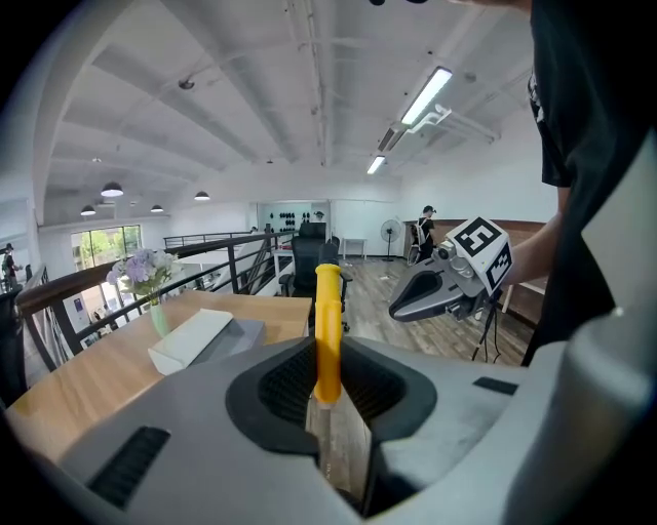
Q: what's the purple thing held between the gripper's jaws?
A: the thing in the jaws is actually yellow, and it looks like a rod or handle.
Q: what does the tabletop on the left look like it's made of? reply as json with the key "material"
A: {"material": "wood"}
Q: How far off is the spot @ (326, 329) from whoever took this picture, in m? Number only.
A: 0.11
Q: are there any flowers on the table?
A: yes, in a vase
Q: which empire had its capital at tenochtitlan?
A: tenochtitlan was the capital of the aztec empire.
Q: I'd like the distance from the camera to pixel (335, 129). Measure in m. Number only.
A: 2.97
